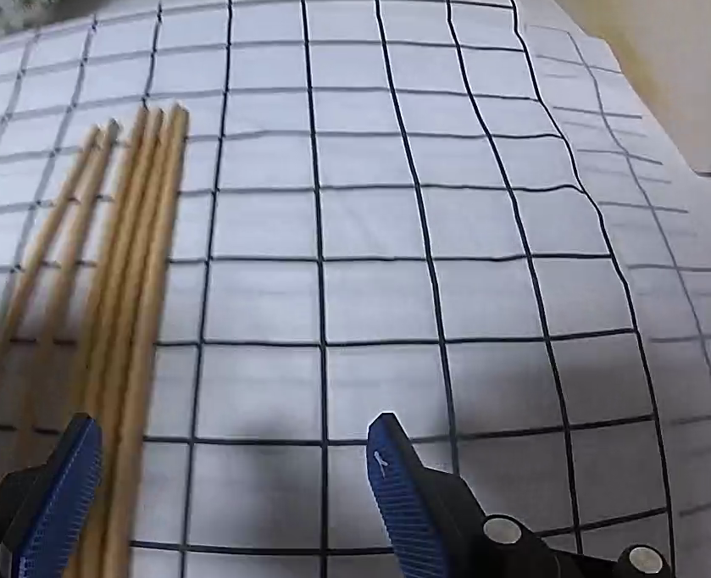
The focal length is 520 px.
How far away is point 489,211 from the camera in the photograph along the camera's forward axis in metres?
0.240

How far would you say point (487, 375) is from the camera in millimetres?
199

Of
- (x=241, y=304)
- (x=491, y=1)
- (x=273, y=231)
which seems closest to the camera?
(x=241, y=304)

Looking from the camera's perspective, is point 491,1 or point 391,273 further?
point 491,1

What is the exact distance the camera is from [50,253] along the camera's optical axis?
20.9cm

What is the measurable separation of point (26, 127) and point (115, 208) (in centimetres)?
10.6

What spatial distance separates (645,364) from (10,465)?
26.5 cm

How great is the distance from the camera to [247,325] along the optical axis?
0.201 metres

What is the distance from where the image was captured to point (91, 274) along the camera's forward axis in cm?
20.5

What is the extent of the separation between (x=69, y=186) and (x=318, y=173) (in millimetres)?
125

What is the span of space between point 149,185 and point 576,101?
25.9cm

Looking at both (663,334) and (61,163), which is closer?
(663,334)

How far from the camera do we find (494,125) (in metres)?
0.274

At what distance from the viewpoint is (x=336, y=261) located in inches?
8.68

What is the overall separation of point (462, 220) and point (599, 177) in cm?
9.6

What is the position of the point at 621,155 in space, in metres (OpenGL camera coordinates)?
(0.164, 0.078, -0.278)

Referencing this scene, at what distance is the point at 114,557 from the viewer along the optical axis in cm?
14.6

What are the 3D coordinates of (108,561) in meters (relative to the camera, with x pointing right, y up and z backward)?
(-0.079, -0.093, -0.145)

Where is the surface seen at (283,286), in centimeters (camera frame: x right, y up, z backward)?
(-2.9, 0.1, -21.2)

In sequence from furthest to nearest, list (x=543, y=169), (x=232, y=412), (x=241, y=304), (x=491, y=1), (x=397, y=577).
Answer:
1. (x=491, y=1)
2. (x=543, y=169)
3. (x=241, y=304)
4. (x=232, y=412)
5. (x=397, y=577)

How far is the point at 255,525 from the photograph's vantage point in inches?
6.34

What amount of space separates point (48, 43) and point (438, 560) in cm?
36.8

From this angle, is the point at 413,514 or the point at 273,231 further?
the point at 273,231
